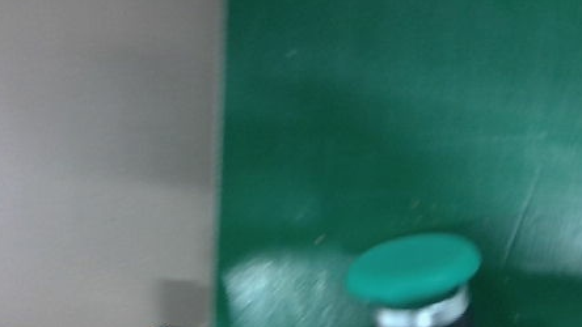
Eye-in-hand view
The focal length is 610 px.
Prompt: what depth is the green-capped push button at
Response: 18.0 cm

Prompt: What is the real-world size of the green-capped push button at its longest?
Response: 4.2 cm

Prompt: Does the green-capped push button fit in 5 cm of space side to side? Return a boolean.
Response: true

